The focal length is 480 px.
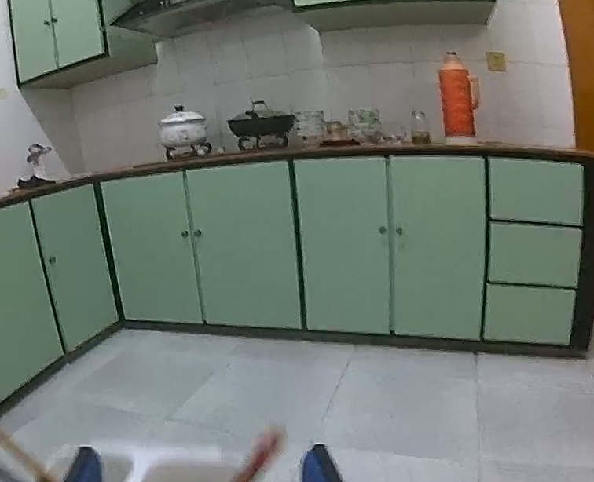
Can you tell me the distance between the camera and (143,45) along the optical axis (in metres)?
2.33

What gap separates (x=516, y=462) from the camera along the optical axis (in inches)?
44.78

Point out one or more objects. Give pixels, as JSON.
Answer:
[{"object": "orange-ended chopstick", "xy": [251, 473]}]

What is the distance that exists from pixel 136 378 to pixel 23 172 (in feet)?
4.45

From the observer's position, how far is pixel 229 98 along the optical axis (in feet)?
7.92

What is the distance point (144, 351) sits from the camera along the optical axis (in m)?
2.00

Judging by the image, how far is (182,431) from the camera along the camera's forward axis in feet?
4.51

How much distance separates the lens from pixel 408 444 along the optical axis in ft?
4.16

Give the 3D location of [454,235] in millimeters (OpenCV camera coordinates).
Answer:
(585, -39, 1729)

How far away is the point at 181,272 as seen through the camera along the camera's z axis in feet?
6.93

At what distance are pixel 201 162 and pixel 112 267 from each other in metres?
0.72

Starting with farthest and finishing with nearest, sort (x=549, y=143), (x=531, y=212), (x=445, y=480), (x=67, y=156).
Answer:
(x=67, y=156)
(x=549, y=143)
(x=531, y=212)
(x=445, y=480)

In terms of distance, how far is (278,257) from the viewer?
196.2cm

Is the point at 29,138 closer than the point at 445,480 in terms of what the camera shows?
No

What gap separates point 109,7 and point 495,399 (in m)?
2.36

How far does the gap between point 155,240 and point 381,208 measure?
100.2 cm

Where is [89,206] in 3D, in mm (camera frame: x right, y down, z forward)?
(-941, -185, 2086)

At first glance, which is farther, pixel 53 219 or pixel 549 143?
pixel 549 143
